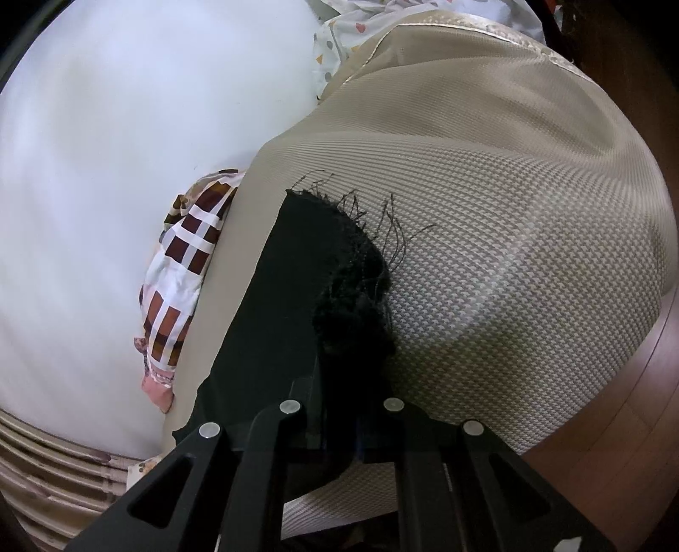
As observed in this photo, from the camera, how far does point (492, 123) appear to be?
0.489 ft

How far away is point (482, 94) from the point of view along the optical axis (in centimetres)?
15.7

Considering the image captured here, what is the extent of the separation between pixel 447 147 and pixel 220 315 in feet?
1.203

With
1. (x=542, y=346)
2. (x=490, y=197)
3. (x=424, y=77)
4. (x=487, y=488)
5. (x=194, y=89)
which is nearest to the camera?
(x=487, y=488)

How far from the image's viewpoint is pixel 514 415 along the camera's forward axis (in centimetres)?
7.7

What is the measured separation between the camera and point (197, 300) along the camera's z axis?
554mm

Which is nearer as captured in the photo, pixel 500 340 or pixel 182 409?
pixel 500 340

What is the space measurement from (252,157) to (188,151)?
0.179 m

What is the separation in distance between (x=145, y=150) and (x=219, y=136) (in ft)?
0.687

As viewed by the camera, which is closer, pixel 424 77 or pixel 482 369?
pixel 482 369

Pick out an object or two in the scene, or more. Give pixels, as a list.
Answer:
- frayed hem (356, 298)

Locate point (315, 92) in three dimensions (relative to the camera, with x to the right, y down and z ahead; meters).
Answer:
(-0.063, -0.549, 0.581)

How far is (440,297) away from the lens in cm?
11.2

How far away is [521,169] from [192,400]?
56.1cm

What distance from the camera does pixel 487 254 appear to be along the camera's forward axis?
100mm

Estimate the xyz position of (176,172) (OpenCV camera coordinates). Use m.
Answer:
(-0.425, -0.305, 0.543)

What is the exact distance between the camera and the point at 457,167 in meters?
0.121

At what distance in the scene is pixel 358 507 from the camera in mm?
108
